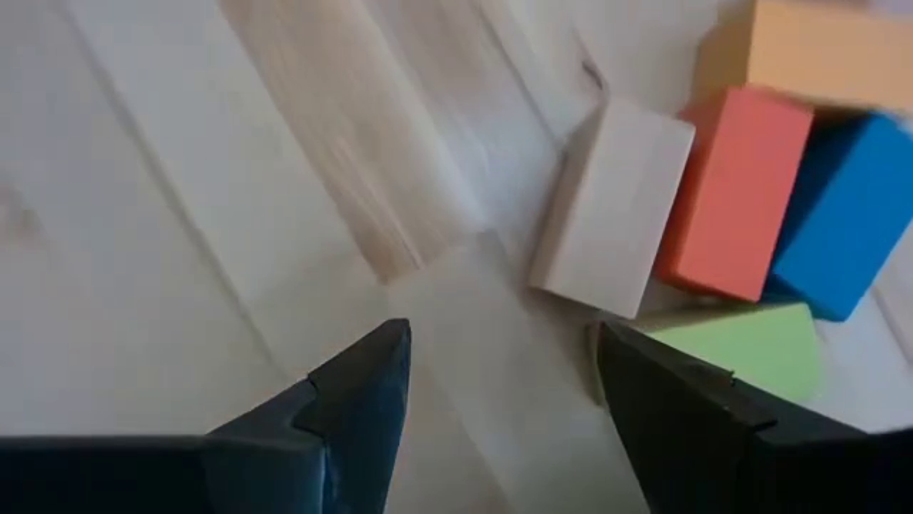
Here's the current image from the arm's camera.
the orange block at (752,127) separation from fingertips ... 10.0cm.
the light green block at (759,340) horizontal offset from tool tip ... Right by 7.9cm.
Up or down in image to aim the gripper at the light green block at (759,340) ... Down.
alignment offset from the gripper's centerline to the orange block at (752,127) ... Right by 7.7cm and up by 4.4cm.
